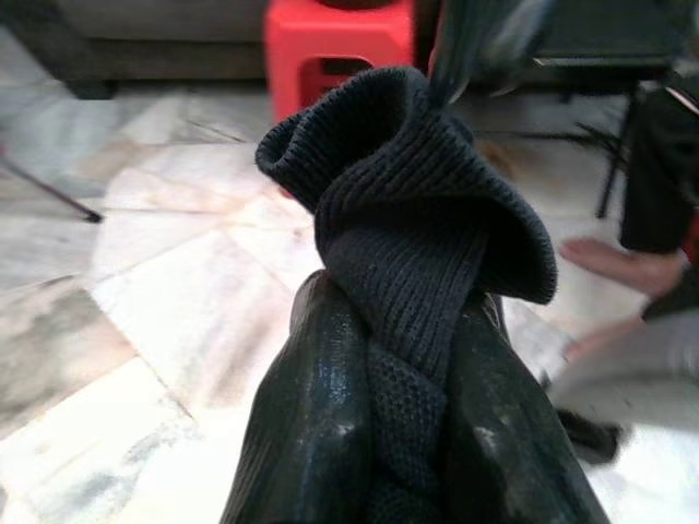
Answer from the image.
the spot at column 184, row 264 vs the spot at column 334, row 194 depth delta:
903 mm
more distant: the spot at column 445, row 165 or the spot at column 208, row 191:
The spot at column 208, row 191
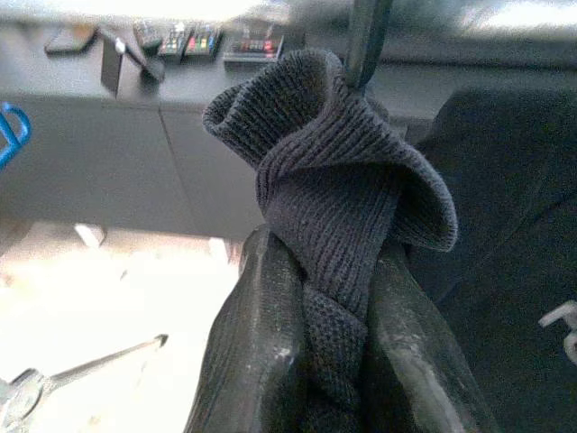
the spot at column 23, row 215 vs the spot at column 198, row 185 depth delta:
175 mm
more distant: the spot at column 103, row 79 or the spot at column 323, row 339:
The spot at column 103, row 79
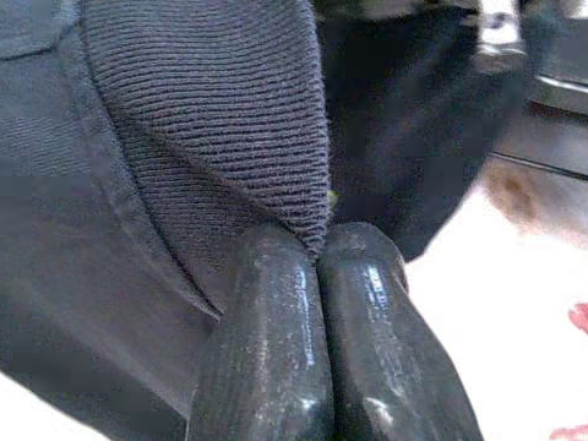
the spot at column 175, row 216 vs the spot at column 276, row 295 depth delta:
44 mm
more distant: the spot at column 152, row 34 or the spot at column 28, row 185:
The spot at column 28, row 185
